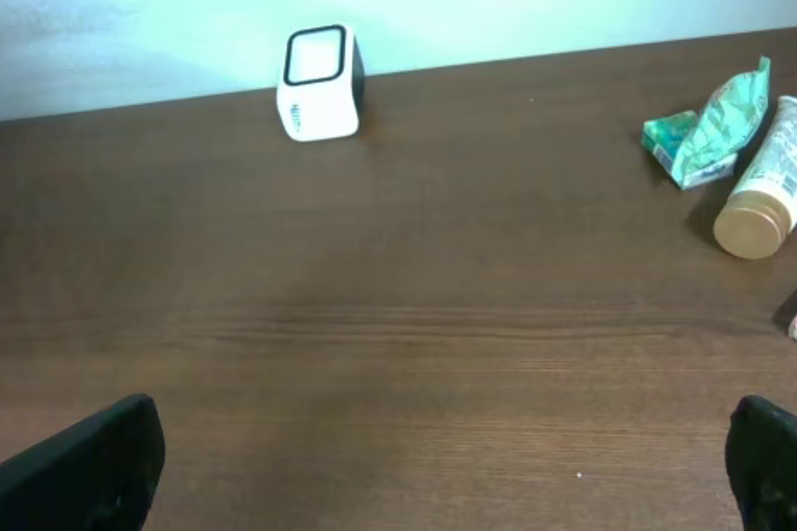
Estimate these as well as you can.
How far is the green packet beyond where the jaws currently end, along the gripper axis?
0.382 metres
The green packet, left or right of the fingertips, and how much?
Right: 0.214 metres
